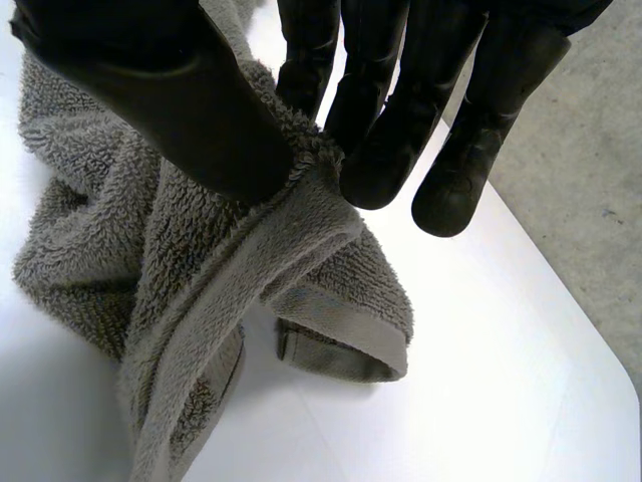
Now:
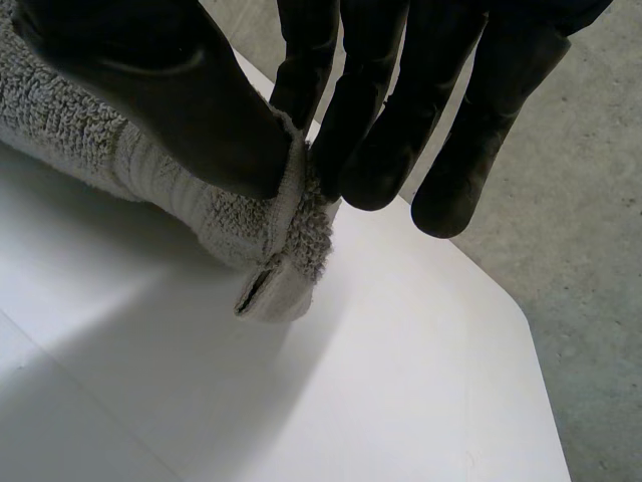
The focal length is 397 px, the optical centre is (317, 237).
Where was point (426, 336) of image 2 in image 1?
[522, 380]
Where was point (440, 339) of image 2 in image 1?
[535, 387]
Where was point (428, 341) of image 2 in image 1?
[523, 385]
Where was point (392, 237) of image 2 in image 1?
[511, 276]
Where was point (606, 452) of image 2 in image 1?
out of view
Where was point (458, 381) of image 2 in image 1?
[544, 431]
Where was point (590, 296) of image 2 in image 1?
out of view
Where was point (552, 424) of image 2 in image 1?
out of view
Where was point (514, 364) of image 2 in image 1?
[609, 439]
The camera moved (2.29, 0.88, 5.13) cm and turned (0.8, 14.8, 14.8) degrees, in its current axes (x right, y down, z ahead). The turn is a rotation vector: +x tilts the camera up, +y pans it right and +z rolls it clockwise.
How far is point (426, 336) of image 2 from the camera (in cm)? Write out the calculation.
Same point in image 1: (522, 380)
Lens distortion: small
With the camera's turn undone = (522, 380) rotated by (-0.8, -14.8, -14.8) degrees = (433, 332)
Shift in x = 433 - 426 = 7 px, too small to triangulate
Estimated depth ≈ 35.3 cm
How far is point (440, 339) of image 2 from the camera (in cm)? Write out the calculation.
Same point in image 1: (535, 387)
Lens distortion: small
With the camera's turn undone = (535, 387) rotated by (-0.8, -14.8, -14.8) degrees = (445, 335)
Shift in x = 445 - 440 = 5 px, too small to triangulate
Estimated depth ≈ 36.5 cm
